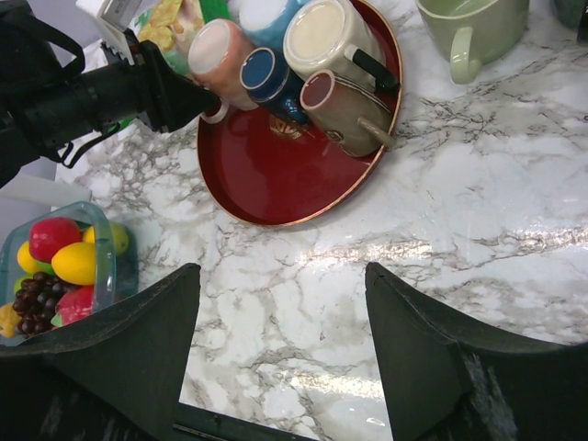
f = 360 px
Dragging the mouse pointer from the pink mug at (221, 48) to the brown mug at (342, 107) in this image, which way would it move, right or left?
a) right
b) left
a)
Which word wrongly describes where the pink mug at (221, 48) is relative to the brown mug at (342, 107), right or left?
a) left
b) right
b)
